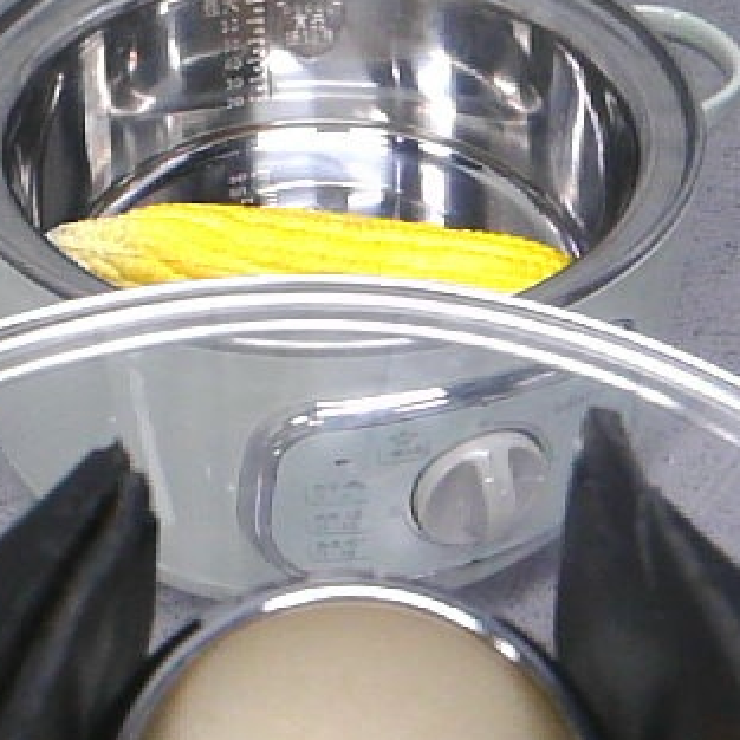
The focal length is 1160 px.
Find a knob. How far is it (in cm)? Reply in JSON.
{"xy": [478, 490], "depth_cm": 30.6}
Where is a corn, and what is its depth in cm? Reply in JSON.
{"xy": [161, 242], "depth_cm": 37.4}
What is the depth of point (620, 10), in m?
0.40
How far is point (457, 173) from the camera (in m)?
0.46
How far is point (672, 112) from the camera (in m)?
0.36
